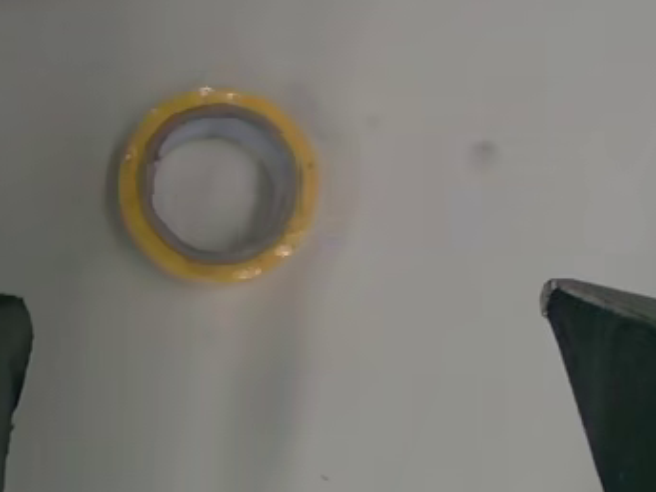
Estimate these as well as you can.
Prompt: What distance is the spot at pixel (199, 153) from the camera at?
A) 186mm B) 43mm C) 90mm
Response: A) 186mm

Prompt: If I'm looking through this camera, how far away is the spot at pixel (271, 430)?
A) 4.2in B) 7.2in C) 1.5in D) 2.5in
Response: B) 7.2in

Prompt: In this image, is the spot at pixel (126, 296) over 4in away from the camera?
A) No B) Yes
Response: B) Yes

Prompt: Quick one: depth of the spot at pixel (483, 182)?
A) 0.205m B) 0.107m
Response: A) 0.205m

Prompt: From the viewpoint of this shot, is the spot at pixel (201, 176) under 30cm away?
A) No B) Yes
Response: B) Yes

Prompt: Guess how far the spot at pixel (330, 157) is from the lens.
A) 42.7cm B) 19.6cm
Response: B) 19.6cm

